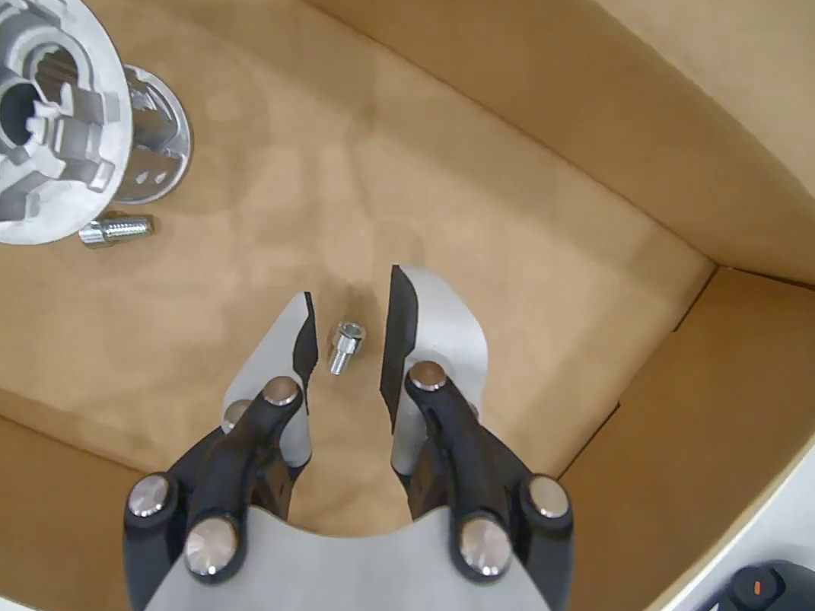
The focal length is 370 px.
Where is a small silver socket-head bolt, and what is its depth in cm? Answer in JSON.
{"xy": [348, 346], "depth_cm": 14.1}
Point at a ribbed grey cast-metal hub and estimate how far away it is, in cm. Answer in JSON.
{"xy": [4, 112], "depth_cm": 7.4}
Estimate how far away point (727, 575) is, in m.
0.20
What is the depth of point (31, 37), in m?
0.07
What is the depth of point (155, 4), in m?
0.12
